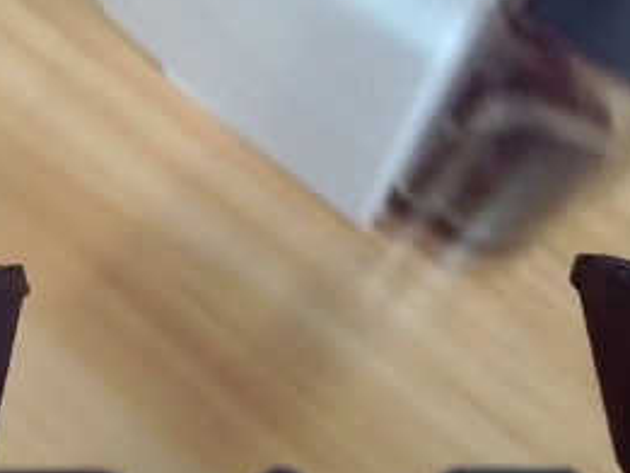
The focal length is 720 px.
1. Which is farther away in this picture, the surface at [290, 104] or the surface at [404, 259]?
Of the surface at [290, 104] and the surface at [404, 259], the one farther from the camera is the surface at [404, 259].
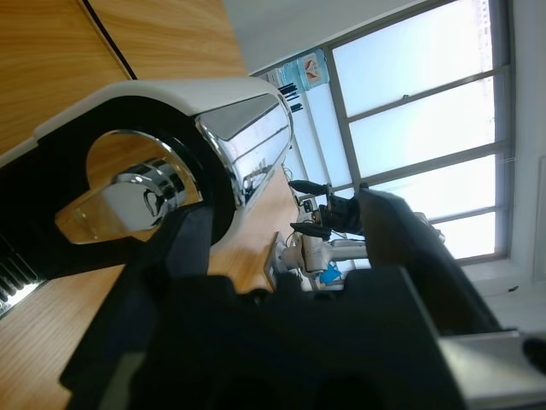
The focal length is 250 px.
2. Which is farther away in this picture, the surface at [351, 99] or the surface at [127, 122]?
Of the surface at [351, 99] and the surface at [127, 122], the one farther from the camera is the surface at [351, 99].
